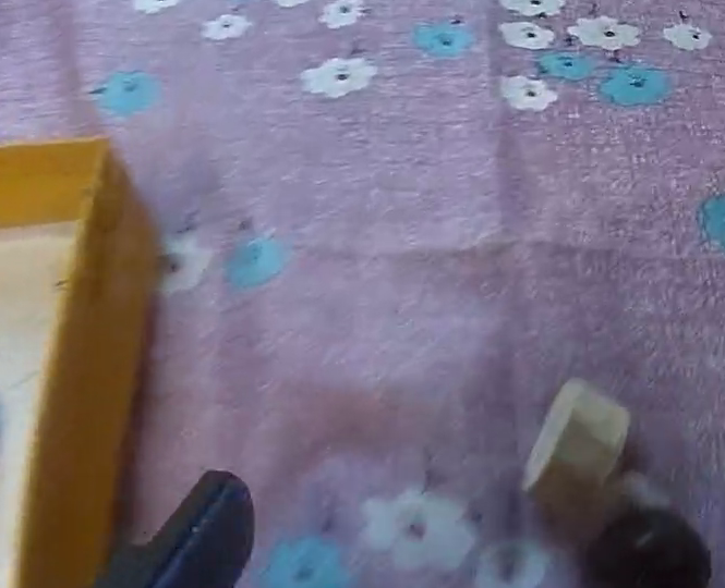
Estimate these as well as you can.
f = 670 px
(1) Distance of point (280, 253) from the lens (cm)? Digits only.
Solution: 19.5
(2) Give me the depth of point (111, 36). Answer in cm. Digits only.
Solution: 26.6
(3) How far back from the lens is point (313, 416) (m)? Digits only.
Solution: 0.167
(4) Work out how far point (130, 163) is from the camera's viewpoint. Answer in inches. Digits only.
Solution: 8.8
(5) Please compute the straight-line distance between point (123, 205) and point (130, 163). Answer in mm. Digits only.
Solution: 54
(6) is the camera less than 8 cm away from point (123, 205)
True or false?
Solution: False.
